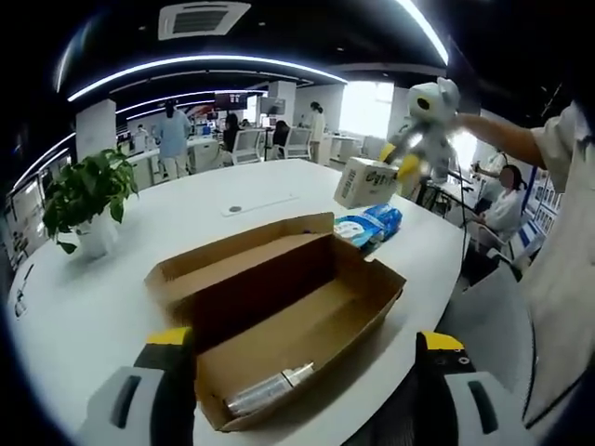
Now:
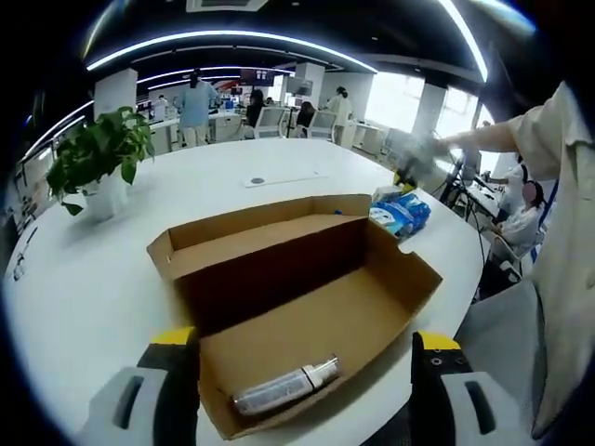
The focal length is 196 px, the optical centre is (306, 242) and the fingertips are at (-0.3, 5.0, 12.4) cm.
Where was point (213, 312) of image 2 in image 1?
[205, 331]
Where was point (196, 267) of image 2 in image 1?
[185, 294]
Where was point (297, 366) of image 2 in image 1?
[278, 371]
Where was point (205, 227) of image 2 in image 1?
[191, 258]
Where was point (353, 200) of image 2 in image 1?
[319, 219]
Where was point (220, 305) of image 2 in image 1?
[210, 324]
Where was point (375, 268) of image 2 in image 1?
[345, 278]
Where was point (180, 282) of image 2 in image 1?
[173, 308]
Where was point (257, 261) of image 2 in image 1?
[238, 283]
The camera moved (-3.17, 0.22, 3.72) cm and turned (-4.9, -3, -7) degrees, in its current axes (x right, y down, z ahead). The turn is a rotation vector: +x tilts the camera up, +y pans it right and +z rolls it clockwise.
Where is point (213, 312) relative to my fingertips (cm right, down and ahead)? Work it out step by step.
Same point in image 1: (205, 331)
Lens distortion: too large to triangulate
Estimated depth ≈ 20.9 cm
Right of the camera ≈ -11.4 cm
Down from the camera ≈ 8.6 cm
Offset = (right, down, depth) - fingertips = (-11.4, 8.6, 20.9) - (-0.3, 5.0, 12.4) = (-11.1, 3.6, 8.5) cm
Between the fingers? no
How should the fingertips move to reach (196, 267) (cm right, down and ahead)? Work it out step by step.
Same point in image 1: (185, 294)
Lens distortion: too large to triangulate
Estimated depth ≈ 18.1 cm
Right of the camera ≈ -11.5 cm
Down from the camera ≈ 2.6 cm
Offset = (right, down, depth) - fingertips = (-11.5, 2.6, 18.1) - (-0.3, 5.0, 12.4) = (-11.2, -2.4, 5.7) cm
Between the fingers? no
